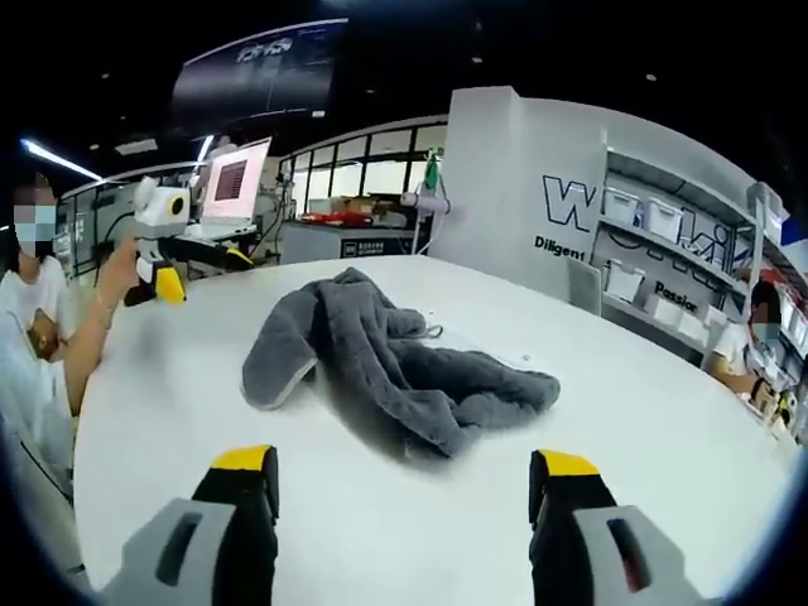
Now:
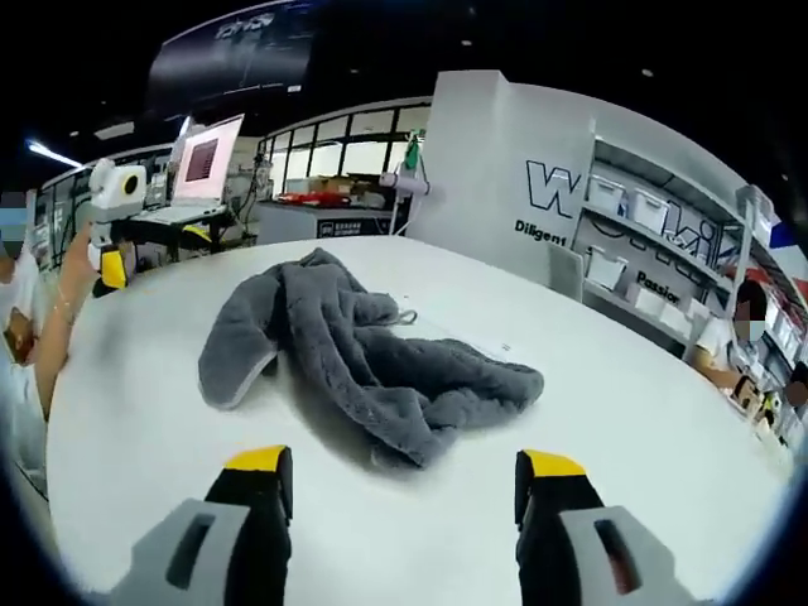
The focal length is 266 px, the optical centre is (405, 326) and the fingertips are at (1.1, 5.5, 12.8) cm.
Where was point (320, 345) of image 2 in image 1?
[360, 351]
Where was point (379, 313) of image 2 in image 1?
[409, 327]
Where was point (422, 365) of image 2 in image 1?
[449, 372]
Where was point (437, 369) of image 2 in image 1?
[462, 375]
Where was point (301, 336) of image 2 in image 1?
[342, 343]
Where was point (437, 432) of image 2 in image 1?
[464, 428]
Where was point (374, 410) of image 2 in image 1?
[409, 407]
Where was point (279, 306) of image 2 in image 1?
[319, 318]
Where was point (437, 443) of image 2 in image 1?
[464, 436]
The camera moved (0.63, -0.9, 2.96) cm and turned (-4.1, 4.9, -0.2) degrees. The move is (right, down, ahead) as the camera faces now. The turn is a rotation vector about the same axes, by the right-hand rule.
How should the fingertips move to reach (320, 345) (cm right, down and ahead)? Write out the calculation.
In image 1: (360, 351)
Lens distortion: too large to triangulate
Depth by eye ≈ 19.7 cm
Right of the camera ≈ -6.5 cm
Down from the camera ≈ 1.4 cm
From the fingertips = (right, down, depth) - fingertips = (-6.5, 1.4, 19.7) - (1.1, 5.5, 12.8) = (-7.6, -4.1, 6.9) cm
Between the fingers? no
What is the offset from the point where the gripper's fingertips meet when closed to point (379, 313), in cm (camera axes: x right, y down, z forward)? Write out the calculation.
In image 1: (409, 327)
Lens distortion: small
Corrected for the turn = (409, 327) rotated by (4.1, -4.9, 0.2) degrees = (386, 308)
Shift in x = 386 - 379 = 7 px, too small to triangulate
Depth by eye ≈ 32.5 cm
Right of the camera = (x - centre x) · depth / focal length = (379 - 405) · 32.5 / 266 = -3.2 cm
Down from the camera = (y - centre y) · depth / focal length = (313 - 326) · 32.5 / 266 = -1.6 cm
From the fingertips = (right, down, depth) - fingertips = (-3.2, -1.6, 32.5) - (1.1, 5.5, 12.8) = (-4.3, -7.1, 19.7) cm
Between the fingers? no
